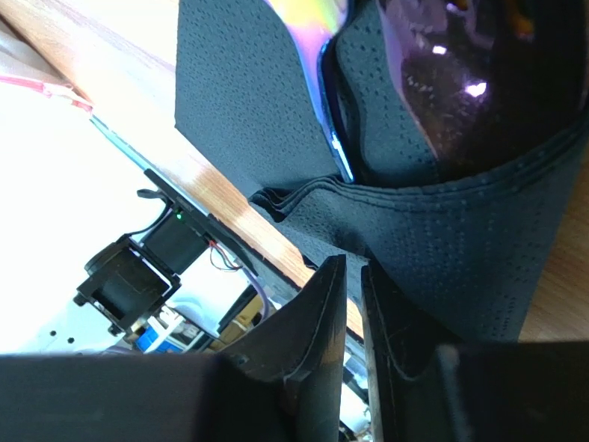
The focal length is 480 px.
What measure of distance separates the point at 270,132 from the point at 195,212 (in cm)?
44.0

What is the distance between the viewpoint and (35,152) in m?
0.711

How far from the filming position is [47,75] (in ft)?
1.649

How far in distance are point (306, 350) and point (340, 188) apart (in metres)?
0.049

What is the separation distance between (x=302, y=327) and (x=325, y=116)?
41 mm

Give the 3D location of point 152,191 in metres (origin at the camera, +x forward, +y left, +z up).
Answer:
(0.650, 0.180, 0.038)

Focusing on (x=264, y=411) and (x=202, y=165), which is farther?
(x=202, y=165)

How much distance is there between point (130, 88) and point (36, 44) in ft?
0.882

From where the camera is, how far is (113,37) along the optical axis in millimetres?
183

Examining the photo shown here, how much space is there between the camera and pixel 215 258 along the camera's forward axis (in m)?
0.614

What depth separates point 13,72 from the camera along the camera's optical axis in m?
0.484

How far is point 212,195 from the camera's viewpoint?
0.353 metres

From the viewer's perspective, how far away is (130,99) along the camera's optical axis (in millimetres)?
279

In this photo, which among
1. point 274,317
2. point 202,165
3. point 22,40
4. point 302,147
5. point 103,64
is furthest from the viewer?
point 22,40

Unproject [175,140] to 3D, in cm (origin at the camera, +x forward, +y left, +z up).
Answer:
(28.4, 6.6, 4.6)

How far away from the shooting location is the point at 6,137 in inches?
26.98

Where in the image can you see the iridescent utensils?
[448,56]

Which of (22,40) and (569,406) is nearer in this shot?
(569,406)
